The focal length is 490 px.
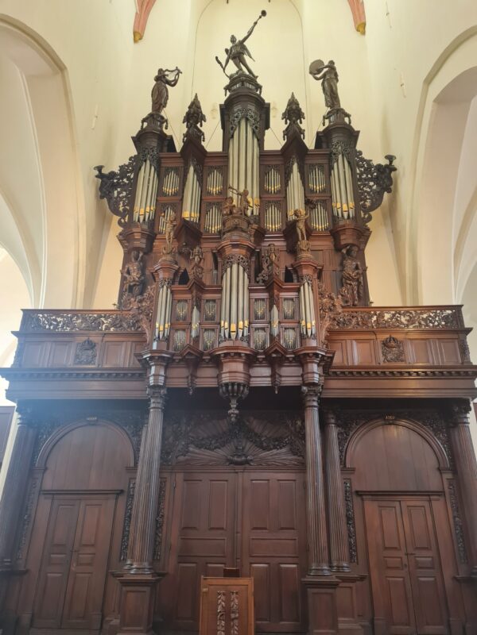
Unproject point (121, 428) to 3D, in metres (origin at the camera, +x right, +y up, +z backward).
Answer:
(-2.09, -1.97, -8.80)

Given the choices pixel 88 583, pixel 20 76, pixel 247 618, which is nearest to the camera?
pixel 247 618

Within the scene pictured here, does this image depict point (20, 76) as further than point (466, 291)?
No

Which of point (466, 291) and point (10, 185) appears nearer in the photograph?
point (10, 185)

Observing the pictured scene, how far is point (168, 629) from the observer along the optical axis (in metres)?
7.48

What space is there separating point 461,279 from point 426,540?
21.4ft

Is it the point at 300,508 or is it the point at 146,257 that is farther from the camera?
the point at 146,257

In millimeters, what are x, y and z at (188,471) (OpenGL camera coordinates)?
(-852, -2637, -8469)

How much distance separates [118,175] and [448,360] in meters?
8.34

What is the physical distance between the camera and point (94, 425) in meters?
8.88

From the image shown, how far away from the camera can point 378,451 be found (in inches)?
331

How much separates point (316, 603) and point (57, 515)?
14.7ft

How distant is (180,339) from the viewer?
7832 millimetres

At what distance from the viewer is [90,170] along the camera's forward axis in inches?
448

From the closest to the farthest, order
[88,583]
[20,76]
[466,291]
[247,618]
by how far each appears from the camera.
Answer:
[247,618], [88,583], [20,76], [466,291]

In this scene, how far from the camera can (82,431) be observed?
885 cm

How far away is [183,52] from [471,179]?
9.30 meters

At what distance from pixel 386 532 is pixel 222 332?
4.16 meters

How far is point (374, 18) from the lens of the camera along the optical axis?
43.6ft

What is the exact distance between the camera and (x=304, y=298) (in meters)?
7.93

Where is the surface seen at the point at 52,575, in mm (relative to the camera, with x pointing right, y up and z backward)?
(-2982, -4126, -7902)

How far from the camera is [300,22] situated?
15.0 metres

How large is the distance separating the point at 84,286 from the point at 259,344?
16.6ft
